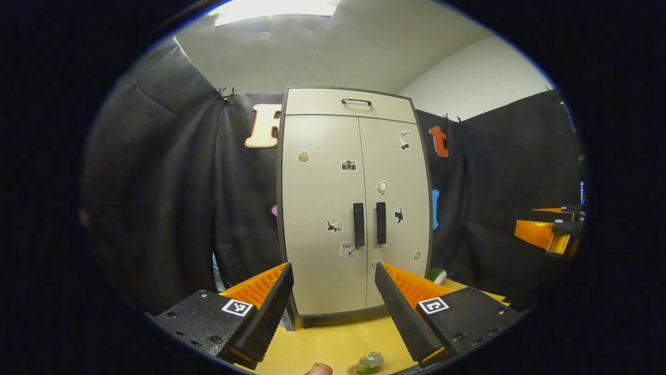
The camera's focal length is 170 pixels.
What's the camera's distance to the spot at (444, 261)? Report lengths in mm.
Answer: 880 millimeters
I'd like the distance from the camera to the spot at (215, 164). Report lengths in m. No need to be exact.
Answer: 0.69 meters
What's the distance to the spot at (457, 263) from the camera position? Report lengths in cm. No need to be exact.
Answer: 90 centimeters
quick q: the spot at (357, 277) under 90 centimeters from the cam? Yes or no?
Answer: Yes
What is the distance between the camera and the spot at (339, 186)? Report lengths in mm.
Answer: 468 millimeters
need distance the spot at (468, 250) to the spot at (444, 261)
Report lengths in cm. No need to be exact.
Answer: 23 centimeters
